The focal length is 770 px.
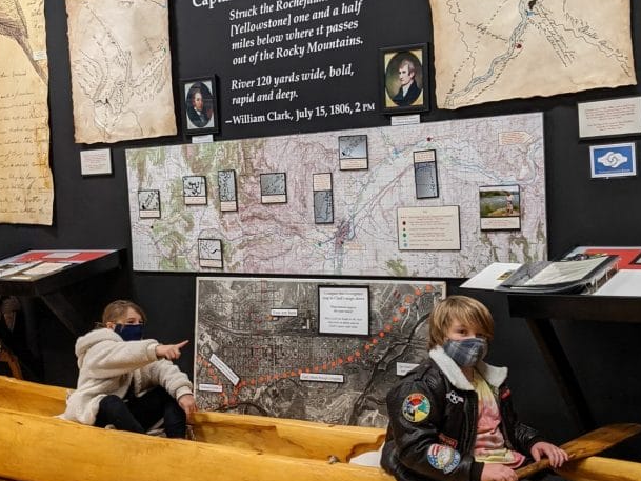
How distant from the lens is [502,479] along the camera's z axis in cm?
231

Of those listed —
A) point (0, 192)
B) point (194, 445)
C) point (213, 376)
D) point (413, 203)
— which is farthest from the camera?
point (0, 192)

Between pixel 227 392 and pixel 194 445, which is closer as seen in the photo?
pixel 194 445

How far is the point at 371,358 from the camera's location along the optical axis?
363 centimetres

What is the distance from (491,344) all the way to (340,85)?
141 cm

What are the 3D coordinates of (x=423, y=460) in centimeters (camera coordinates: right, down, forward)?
(32, 68, 237)

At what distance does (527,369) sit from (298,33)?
1940 millimetres

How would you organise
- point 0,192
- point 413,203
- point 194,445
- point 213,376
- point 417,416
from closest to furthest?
point 417,416
point 194,445
point 413,203
point 213,376
point 0,192

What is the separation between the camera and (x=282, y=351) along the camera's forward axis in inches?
153

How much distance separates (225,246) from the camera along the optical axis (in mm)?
4095

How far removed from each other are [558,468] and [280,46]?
7.78ft

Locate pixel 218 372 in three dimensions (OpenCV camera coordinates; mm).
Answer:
(-539, 696, 4096)

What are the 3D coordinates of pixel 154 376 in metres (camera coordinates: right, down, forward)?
(-0.76, 0.62, 3.53)

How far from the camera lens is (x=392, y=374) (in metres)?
3.57

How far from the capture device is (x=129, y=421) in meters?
3.30

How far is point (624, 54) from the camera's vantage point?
2.92m

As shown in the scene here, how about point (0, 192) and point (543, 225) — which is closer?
point (543, 225)

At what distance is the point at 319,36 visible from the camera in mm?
3714

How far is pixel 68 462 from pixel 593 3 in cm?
286

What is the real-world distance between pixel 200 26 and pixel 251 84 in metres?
0.46

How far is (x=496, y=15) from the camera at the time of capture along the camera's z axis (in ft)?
10.5

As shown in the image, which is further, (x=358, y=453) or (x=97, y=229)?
(x=97, y=229)

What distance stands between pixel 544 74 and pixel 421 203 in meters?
0.78
